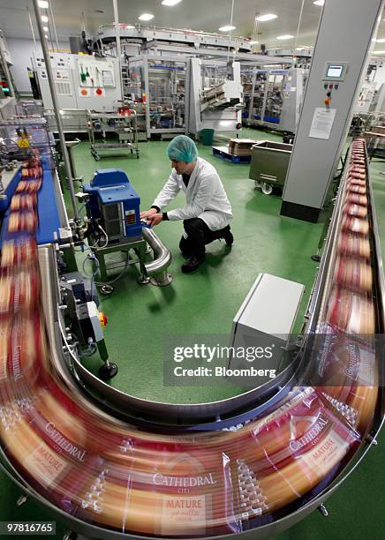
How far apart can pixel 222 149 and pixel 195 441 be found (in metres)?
6.26

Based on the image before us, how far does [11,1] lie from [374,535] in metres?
12.1

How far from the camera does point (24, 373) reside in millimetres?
851

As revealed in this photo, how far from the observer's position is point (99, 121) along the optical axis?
244 inches

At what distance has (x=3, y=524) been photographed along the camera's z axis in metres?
1.08

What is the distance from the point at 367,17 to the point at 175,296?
9.90 feet

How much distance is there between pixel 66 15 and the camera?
9.55 meters

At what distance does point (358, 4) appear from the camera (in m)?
2.56

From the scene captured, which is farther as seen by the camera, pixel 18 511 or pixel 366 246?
pixel 366 246

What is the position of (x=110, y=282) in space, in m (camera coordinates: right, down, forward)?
(-0.68, 0.11, 2.37)

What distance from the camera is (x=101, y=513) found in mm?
593

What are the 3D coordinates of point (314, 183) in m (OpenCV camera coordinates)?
(1.46, -1.03, 3.43)

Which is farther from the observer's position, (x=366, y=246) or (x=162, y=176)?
(x=162, y=176)

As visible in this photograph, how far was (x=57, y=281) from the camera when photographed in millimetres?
1206

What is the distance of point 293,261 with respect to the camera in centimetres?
282

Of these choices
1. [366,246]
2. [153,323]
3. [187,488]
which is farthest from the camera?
[153,323]

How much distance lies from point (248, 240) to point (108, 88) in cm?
598

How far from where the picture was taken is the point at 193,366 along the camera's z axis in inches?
70.9

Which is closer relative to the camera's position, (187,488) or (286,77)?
(187,488)

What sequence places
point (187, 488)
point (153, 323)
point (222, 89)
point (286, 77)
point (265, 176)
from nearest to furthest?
point (187, 488), point (153, 323), point (265, 176), point (222, 89), point (286, 77)

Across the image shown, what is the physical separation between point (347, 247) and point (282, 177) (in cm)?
291

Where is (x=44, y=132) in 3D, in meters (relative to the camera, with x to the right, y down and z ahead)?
(-1.94, -1.80, 3.75)

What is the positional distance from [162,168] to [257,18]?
8.12 m
